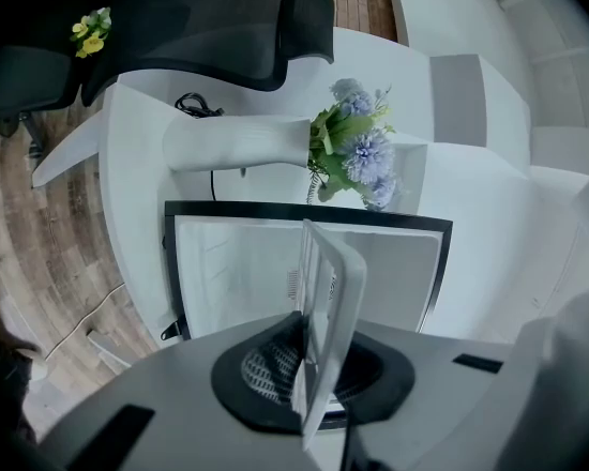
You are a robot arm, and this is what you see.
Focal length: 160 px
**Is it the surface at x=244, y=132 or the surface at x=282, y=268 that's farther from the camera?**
The surface at x=282, y=268.

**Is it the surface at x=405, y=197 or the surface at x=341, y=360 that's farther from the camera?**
The surface at x=405, y=197.

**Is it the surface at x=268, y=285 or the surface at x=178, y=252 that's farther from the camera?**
The surface at x=268, y=285.

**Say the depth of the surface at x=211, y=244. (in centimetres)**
30.6 cm.

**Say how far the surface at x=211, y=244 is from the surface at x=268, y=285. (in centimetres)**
20.4 cm.

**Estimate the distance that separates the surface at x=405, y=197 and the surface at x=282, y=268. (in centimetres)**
63.5 cm.

